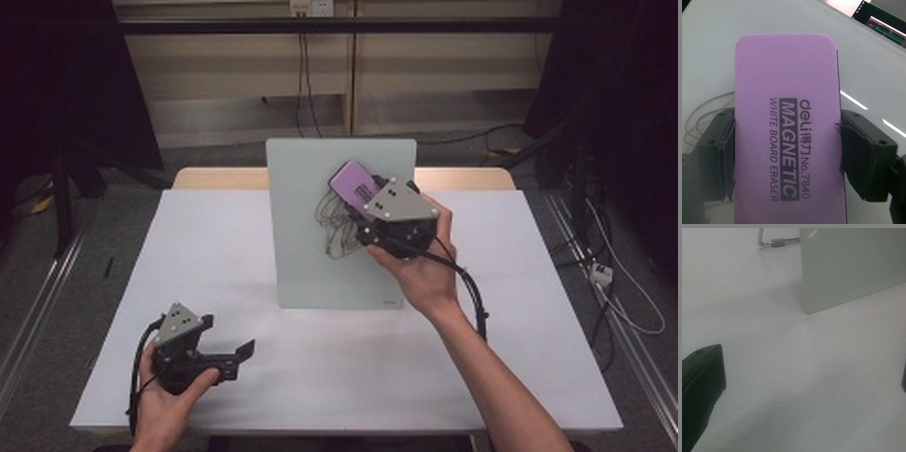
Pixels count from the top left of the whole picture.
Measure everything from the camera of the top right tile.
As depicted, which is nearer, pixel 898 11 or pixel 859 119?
pixel 859 119

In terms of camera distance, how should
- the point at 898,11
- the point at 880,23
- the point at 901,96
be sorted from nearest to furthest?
the point at 901,96 < the point at 880,23 < the point at 898,11

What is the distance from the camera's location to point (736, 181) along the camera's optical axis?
0.082m

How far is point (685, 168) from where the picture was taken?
5.9 centimetres

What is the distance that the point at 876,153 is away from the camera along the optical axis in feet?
0.232

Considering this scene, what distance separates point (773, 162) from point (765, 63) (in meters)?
0.042

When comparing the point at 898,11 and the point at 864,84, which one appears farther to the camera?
the point at 898,11

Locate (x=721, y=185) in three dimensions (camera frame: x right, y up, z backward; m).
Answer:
(-0.026, -0.026, -0.069)

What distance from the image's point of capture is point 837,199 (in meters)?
0.085

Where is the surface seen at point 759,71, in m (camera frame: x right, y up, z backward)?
(-0.015, 0.017, -0.086)

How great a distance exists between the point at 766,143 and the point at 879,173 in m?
0.043

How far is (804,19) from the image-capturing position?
14.5 cm

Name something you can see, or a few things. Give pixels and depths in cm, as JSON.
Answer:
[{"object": "purple whiteboard eraser", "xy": [788, 126], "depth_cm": 8.6}]

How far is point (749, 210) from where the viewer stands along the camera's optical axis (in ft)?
0.266

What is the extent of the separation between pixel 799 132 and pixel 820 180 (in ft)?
0.068

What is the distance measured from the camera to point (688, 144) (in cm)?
15.0

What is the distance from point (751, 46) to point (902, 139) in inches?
4.21

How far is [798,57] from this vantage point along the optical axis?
0.088 m
